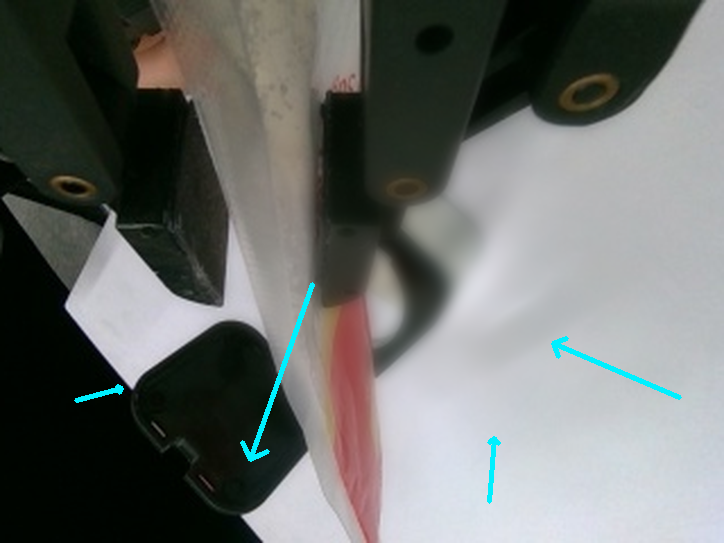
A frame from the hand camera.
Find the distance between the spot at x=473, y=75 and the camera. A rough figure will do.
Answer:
It's about 2 inches away.
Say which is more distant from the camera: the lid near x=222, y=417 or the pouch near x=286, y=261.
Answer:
I think the lid.
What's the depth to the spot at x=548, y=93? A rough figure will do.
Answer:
Its depth is about 2 inches.
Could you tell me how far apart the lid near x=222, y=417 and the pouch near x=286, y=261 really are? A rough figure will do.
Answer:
Approximately 5 inches.
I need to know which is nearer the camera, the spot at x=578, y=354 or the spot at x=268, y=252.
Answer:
The spot at x=268, y=252 sits closer.
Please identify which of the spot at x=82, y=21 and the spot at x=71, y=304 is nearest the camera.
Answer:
Looks like the spot at x=82, y=21.
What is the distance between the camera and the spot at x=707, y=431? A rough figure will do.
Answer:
The spot at x=707, y=431 sits about 10 inches away.
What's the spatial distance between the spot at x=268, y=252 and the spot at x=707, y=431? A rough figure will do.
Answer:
I'd say 10 inches.
